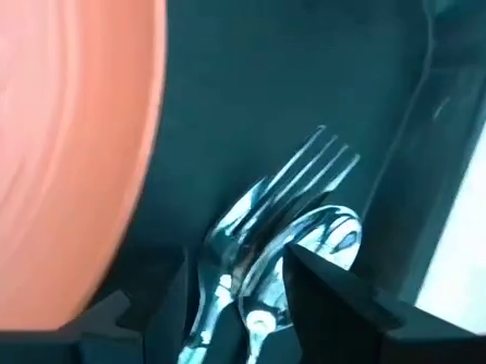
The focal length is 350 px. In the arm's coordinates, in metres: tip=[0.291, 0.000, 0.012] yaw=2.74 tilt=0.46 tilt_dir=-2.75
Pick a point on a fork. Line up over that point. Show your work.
Fork: pixel (296, 180)
Where the gripper would land: (216, 249)
Offset right in the picture: about 0.034 m
Offset up in the picture: about 0.024 m
Picture right, in the arm's axes = (cos(yaw), sin(yaw)) = (cos(2.74), sin(2.74)) = (-0.920, 0.391)
Picture up, in the arm's axes = (-sin(yaw), cos(yaw)) = (-0.391, -0.920)
Move = offset right * picture right + offset up * picture up = 0.034 * (-0.920, 0.391) + 0.024 * (-0.391, -0.920) = (-0.041, -0.009) m
New position = tip + move = (0.291, 0.000) + (-0.041, -0.009) = (0.250, -0.009) m
Length of the move = sqrt((-0.041)^2 + (-0.009)^2) = 0.042 m
Lined up before moving (within 0.02 m)? 0.042 >= 0.02, so no
